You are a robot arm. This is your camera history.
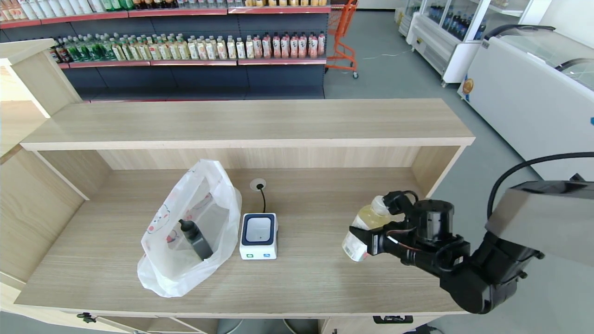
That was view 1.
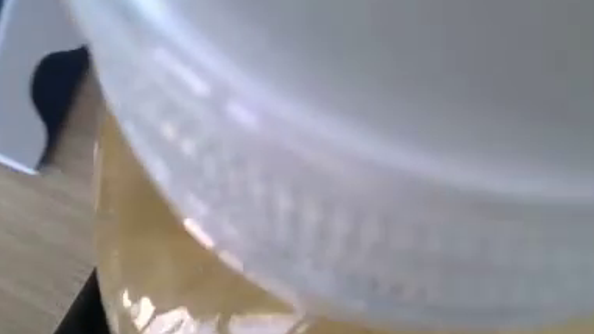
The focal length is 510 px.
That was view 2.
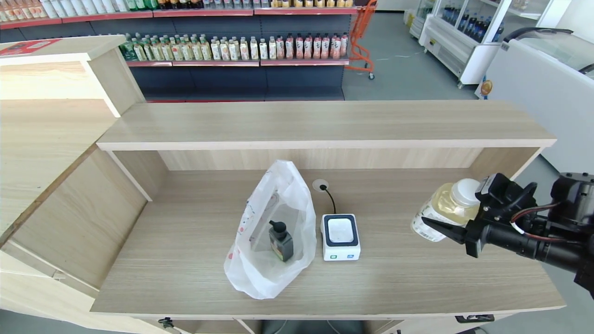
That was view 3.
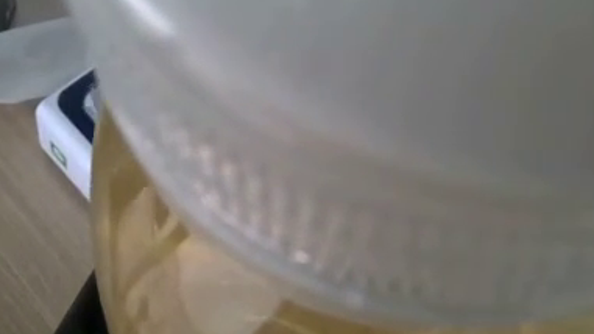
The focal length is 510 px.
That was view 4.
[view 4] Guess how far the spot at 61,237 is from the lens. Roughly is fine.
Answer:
331 millimeters
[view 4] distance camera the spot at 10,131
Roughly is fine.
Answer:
353 millimeters
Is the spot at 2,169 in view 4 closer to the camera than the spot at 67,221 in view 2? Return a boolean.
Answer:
false
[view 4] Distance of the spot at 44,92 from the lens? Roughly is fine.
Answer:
365 millimeters
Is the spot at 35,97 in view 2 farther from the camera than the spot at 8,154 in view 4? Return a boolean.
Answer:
false
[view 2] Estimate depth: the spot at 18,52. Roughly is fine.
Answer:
269 millimeters
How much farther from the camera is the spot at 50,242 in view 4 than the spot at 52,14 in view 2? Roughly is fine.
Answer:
45 millimeters
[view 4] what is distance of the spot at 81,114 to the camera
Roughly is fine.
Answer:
315 millimeters
